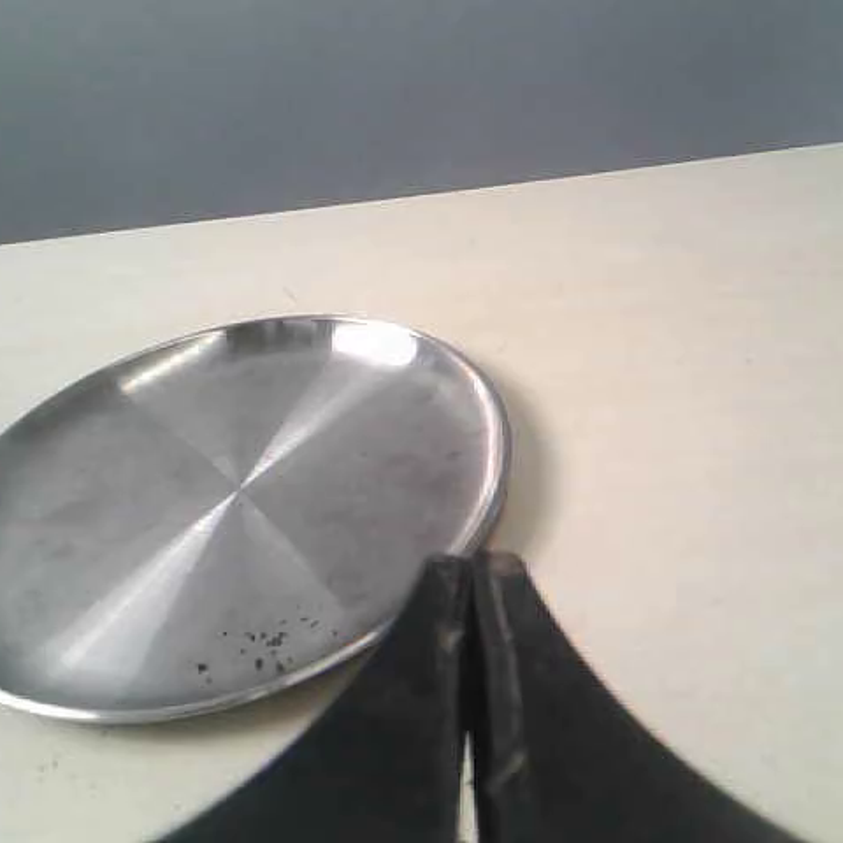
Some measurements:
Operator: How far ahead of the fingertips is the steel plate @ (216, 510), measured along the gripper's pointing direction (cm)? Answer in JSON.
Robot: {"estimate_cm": 25}
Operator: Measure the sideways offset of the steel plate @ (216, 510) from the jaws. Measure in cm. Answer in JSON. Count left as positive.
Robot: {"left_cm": 12}
